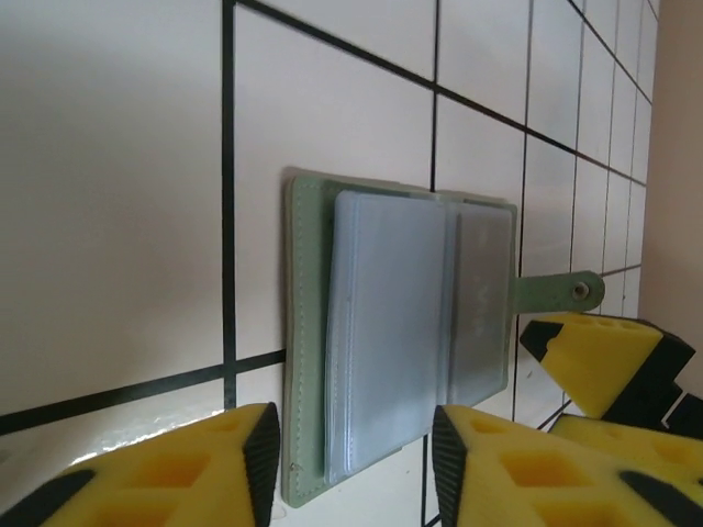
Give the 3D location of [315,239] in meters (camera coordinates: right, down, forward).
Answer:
(-0.011, -0.008, 0.138)

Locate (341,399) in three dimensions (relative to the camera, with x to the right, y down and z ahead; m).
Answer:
(-0.003, 0.044, 0.143)

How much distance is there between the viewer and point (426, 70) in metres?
0.178

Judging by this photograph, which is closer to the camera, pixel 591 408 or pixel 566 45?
pixel 591 408

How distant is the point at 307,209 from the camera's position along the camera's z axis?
13.5cm

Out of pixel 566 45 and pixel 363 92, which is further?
pixel 566 45

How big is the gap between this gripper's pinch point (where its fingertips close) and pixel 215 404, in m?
0.044

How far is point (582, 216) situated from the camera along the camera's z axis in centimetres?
35.1

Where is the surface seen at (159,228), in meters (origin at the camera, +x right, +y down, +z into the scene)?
(-0.045, -0.009, 0.103)

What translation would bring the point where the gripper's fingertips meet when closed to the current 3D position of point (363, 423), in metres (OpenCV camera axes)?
(0.003, 0.021, 0.059)

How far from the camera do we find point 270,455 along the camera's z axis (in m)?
0.088

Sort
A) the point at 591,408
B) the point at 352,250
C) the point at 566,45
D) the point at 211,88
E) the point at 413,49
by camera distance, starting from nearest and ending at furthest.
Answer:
the point at 211,88
the point at 352,250
the point at 413,49
the point at 591,408
the point at 566,45

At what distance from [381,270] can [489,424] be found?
3.26 inches

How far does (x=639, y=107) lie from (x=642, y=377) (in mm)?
403

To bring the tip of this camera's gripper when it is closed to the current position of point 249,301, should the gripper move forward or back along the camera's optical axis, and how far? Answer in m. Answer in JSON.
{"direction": "forward", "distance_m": 0.029}

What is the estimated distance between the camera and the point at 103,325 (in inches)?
3.75

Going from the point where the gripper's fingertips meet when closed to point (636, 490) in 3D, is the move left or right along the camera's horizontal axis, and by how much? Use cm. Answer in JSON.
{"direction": "right", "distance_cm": 3.8}

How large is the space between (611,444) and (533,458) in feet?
0.229

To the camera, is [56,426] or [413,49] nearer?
[56,426]

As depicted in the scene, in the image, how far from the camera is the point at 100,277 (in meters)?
0.094

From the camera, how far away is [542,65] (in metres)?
0.268

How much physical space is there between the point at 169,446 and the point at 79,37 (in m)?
0.083

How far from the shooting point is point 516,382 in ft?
0.887

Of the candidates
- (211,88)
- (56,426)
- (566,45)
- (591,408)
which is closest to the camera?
(56,426)

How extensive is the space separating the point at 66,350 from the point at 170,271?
2.8 cm

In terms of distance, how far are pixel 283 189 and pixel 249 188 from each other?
1.2 centimetres

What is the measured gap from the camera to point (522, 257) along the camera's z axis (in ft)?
0.869
